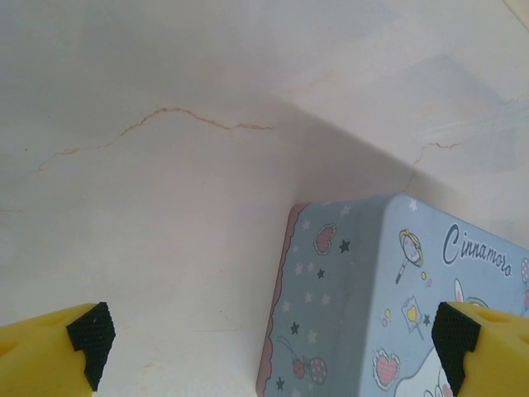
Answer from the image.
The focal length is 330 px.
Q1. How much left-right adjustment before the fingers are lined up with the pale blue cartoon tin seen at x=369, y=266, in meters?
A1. Looks like 0.044 m to the right.

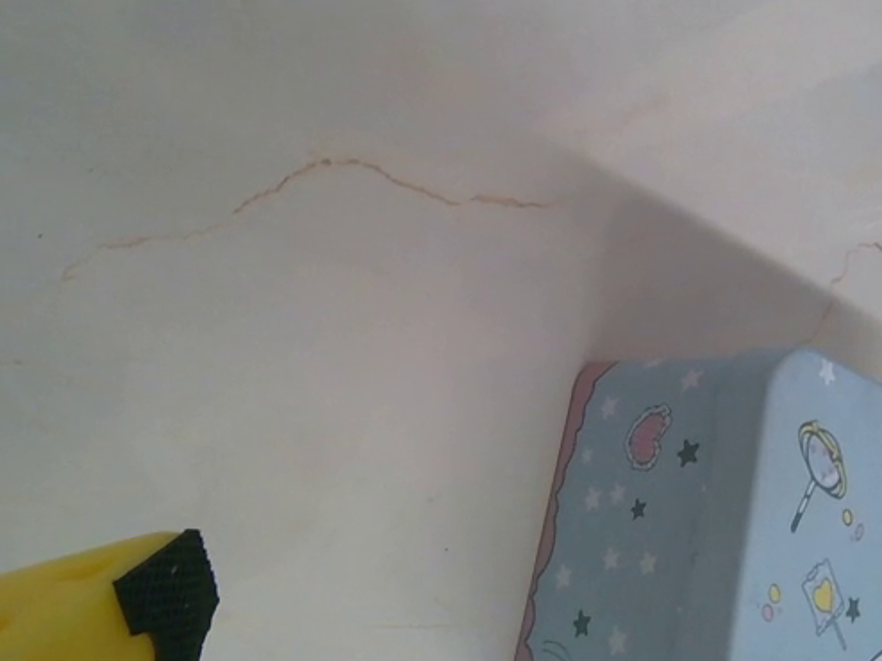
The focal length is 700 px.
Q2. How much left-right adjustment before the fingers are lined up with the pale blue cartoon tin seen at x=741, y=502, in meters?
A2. Looks like 0.040 m to the right.

